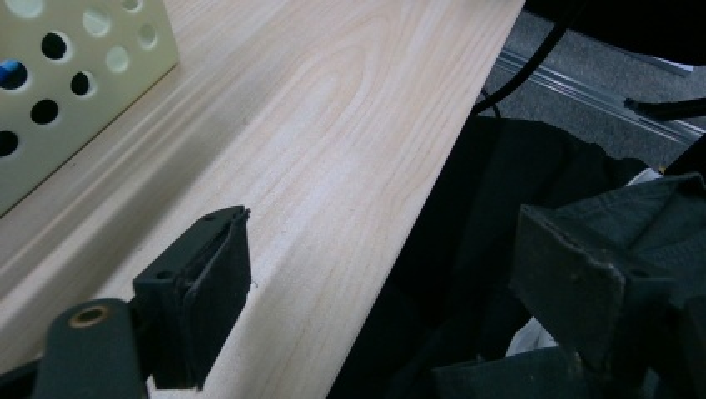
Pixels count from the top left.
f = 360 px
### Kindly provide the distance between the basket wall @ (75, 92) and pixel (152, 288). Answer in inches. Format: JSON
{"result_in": 3.9}

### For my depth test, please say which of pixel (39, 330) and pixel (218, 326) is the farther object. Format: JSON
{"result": "pixel (39, 330)"}

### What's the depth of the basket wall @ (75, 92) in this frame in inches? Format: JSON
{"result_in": 4.8}

